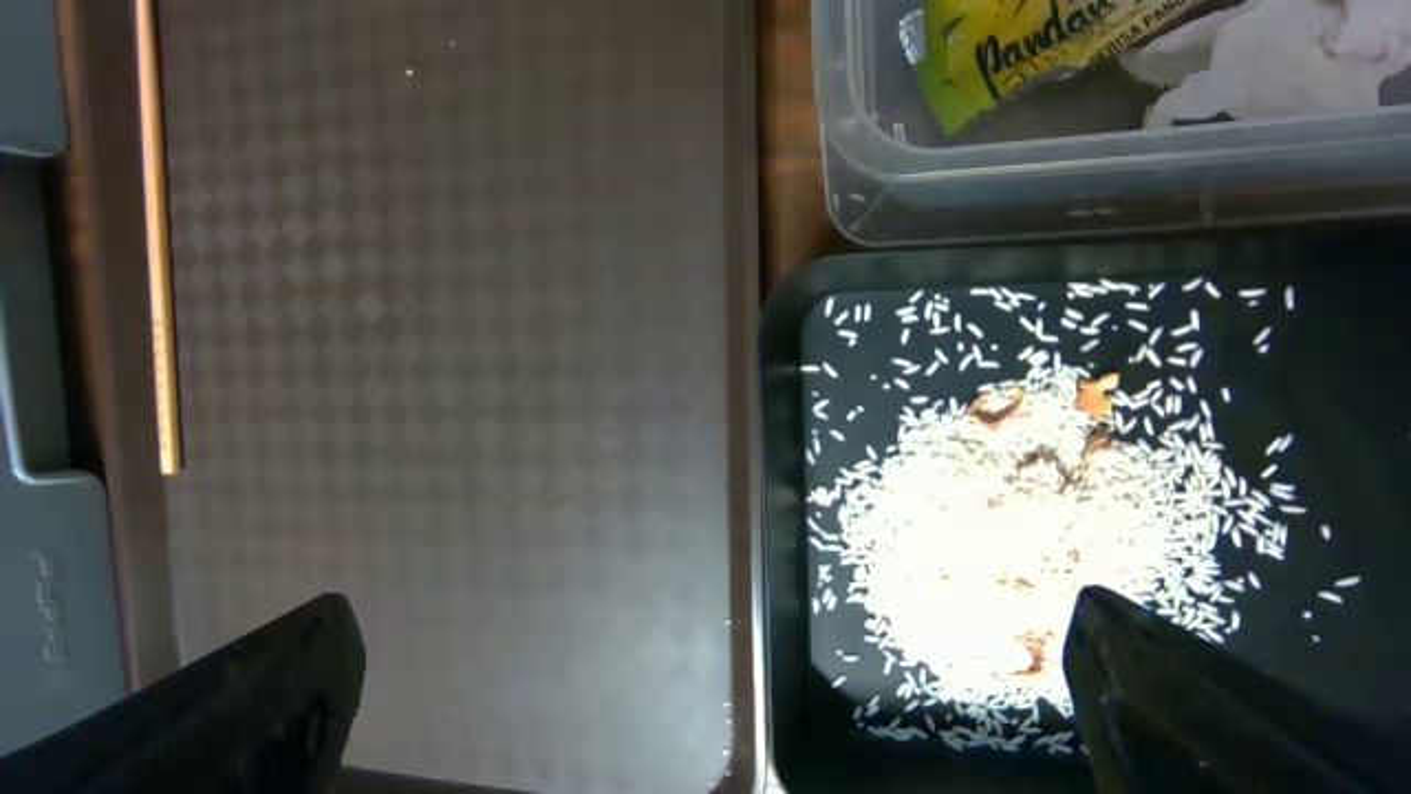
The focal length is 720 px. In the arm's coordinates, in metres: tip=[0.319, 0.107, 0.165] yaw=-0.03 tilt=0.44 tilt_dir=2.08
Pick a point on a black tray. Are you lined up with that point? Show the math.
Black tray: pixel (1330, 382)
Where the gripper would land: (812, 466)
Error right in the image ≈ 0.161 m
Error up in the image ≈ 0.034 m
Image right, in the arm's axes = (cos(yaw), sin(yaw)) = (cos(-0.03), sin(-0.03)) = (1.000, -0.030)
Image up, in the arm's axes = (-sin(yaw), cos(yaw)) = (0.030, 1.000)
Move = error right × image right + error up × image up = 0.161 × (1.000, -0.030) + 0.034 × (0.030, 1.000) = (0.162, 0.029) m
Goal = tip + move = (0.319, 0.107) + (0.162, 0.029) = (0.481, 0.136) m
Distance to move = √(0.162² + 0.029²) = 0.165 m
Lined up (within 0.02 m)? 0.165 ≥ 0.02, so no
